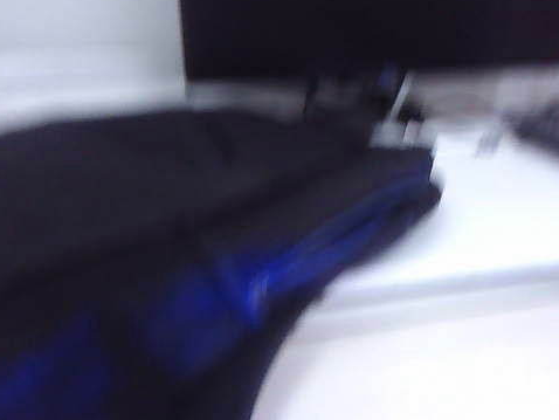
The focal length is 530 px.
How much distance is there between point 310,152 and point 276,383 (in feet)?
0.616

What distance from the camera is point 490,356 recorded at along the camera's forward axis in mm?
414

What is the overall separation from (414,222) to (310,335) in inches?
4.95

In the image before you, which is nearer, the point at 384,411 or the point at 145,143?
the point at 384,411

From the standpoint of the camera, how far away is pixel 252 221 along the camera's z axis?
34.6 cm

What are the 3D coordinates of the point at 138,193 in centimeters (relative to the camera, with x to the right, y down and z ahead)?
(-9.5, -1.1, 36.0)

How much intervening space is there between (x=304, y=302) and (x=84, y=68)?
0.534 meters

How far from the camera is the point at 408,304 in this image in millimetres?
444

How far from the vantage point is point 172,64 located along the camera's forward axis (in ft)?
2.524

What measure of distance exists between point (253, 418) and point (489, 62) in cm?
61.3

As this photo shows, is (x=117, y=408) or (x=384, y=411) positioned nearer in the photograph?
(x=117, y=408)

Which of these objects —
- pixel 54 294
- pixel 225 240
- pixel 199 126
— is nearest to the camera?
pixel 54 294

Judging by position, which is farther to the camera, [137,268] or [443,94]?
[443,94]

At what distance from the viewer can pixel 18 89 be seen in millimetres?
720

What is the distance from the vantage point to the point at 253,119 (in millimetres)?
549

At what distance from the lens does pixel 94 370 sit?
279 millimetres

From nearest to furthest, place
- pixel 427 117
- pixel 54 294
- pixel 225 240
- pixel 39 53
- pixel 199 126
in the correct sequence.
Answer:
pixel 54 294
pixel 225 240
pixel 199 126
pixel 39 53
pixel 427 117

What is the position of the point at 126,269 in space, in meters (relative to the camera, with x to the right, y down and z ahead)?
(-0.086, 0.034, 0.299)

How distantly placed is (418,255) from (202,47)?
1.249 ft

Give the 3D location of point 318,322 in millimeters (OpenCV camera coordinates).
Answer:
(32, 91, 427)

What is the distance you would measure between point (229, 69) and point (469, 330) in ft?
1.398

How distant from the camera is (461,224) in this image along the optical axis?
1.668ft

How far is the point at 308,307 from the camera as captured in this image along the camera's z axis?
0.369 meters
